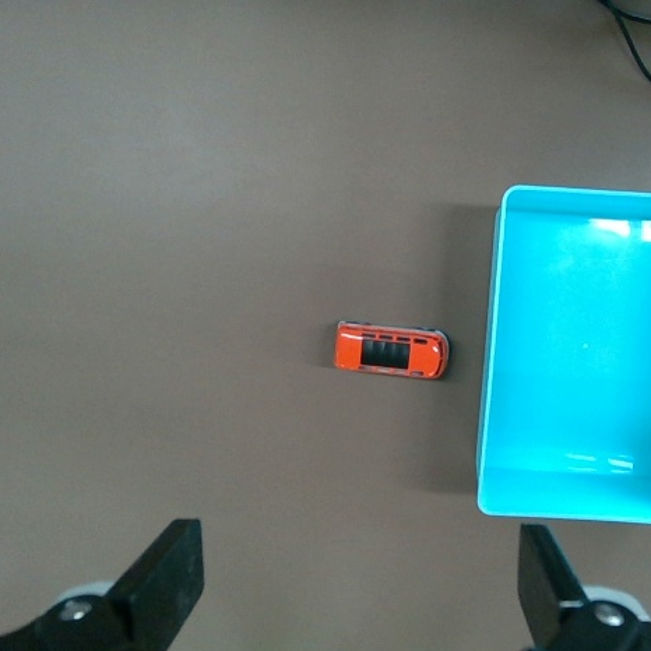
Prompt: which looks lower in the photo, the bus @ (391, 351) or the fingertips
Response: The fingertips are lower in the photo.

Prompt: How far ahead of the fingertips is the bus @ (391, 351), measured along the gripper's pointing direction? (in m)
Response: Around 0.402 metres forward.

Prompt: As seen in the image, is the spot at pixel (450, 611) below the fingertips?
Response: Yes.

